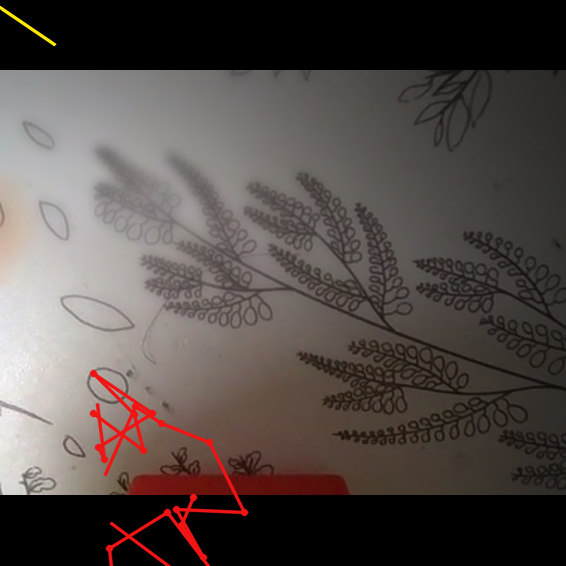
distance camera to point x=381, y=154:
3.4in
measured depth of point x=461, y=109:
3.4in
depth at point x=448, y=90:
3.4in
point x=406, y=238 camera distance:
3.4in
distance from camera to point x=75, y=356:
3.4in
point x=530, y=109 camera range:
3.4in
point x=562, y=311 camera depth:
3.6in
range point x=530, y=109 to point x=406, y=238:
1.0in
